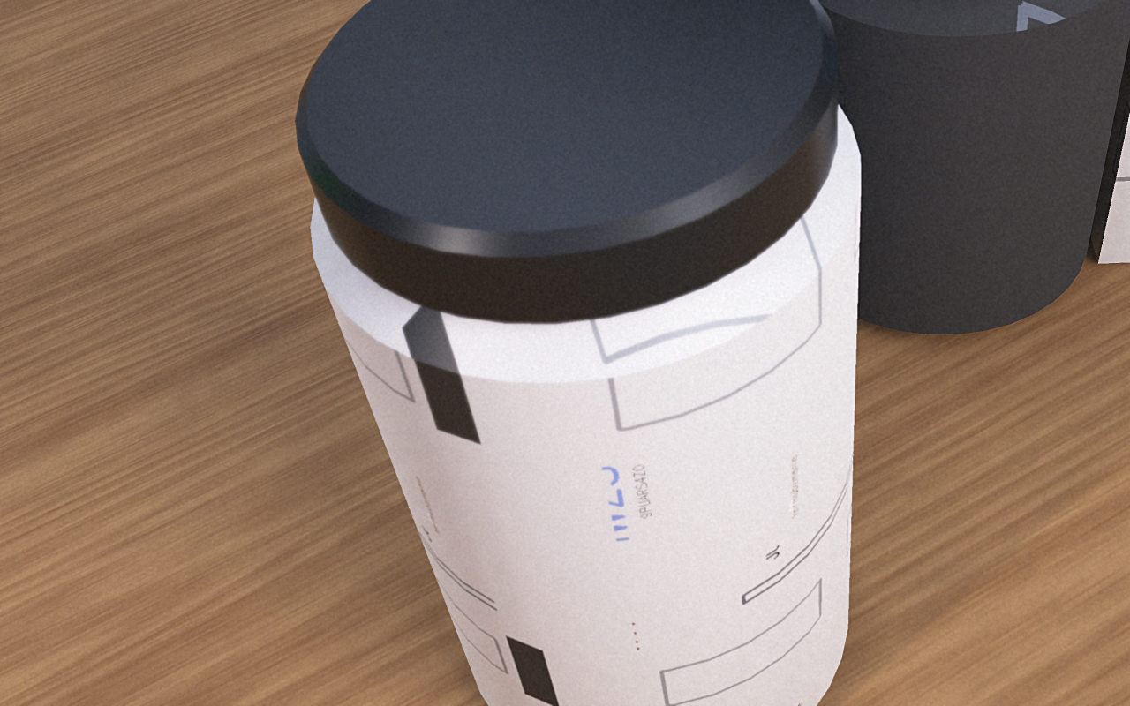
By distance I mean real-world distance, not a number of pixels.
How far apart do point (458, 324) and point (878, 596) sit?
0.459ft

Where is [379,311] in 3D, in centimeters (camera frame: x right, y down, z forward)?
(-2.4, -0.5, 16.9)

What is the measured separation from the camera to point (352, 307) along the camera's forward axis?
17.2 centimetres

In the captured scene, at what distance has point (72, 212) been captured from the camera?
39.3 centimetres

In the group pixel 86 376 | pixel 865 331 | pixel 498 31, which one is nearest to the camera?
pixel 498 31

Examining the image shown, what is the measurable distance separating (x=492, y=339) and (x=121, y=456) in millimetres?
192

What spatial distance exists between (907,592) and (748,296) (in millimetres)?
128

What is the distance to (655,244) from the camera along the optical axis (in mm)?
149

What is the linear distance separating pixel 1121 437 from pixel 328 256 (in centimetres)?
18.9

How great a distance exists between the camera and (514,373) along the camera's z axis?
0.525 ft

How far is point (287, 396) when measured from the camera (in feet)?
1.08

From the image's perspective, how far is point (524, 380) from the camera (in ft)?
0.52

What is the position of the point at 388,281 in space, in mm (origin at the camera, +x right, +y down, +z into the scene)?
(-22, -9, 162)

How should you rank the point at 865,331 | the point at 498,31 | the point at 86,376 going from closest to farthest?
1. the point at 498,31
2. the point at 865,331
3. the point at 86,376

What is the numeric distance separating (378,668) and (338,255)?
0.12 metres

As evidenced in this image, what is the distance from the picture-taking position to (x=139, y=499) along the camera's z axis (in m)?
0.31

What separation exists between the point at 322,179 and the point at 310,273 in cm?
20.1

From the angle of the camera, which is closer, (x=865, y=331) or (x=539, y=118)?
(x=539, y=118)

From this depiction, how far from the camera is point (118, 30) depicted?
1.515 feet

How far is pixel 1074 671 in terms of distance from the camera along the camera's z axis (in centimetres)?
24.9

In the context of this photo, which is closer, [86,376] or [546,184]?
[546,184]

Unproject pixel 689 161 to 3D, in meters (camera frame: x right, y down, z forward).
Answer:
(0.015, -0.022, 0.153)

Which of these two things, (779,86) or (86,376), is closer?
(779,86)
